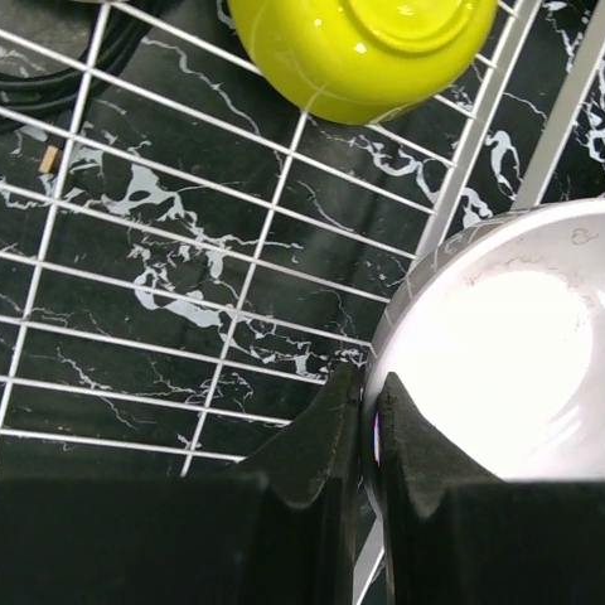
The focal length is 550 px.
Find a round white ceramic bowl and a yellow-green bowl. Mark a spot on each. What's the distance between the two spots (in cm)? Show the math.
Round white ceramic bowl: pixel (574, 339), depth ≈ 17.7 cm
Yellow-green bowl: pixel (354, 57), depth ≈ 19.8 cm
Difference across the image ≈ 12.5 cm
Depth difference = 19.8 − 17.7 = 2.1 cm
Straight-line distance = √(difference across the image² + depth difference²) = √(12.5² + 2.1²) = 12.7 cm
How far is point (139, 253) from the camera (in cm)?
27.5
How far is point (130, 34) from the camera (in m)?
0.239
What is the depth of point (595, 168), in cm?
38.0
